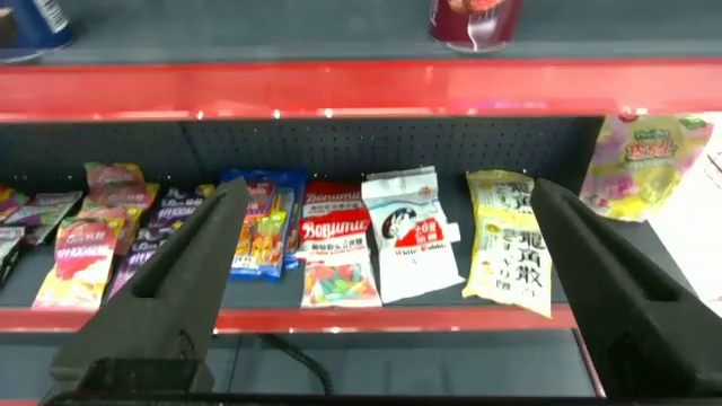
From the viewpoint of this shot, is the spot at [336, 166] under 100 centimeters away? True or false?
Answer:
true
